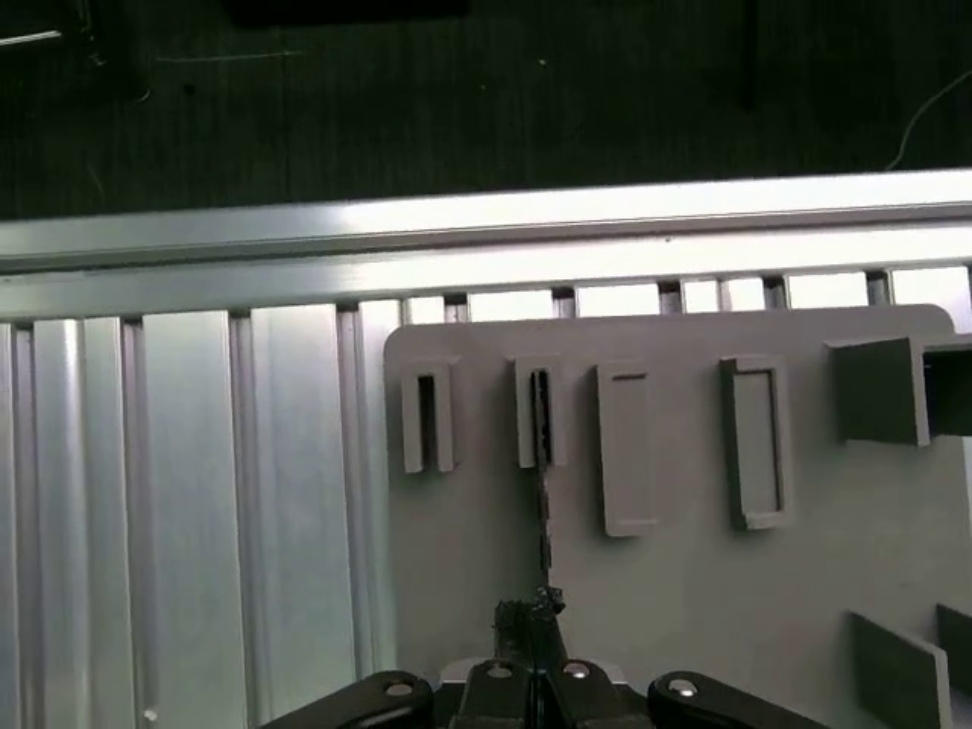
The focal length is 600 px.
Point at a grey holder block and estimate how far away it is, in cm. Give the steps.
Pixel: (902, 388)
Opposite edges: (900, 337), (903, 442)
Apparent span = √((903 − 900)² + (442 − 337)²) = 105 px
Real span ≈ 3.2 cm
Depth = focal length × real span / apparent span = 600 × 3.2 / 105 = 18.3 cm
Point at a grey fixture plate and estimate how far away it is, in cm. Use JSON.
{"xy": [703, 593], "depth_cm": 21.1}
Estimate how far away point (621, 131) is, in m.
1.072
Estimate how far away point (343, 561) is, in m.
0.215
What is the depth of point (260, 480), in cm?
21.6
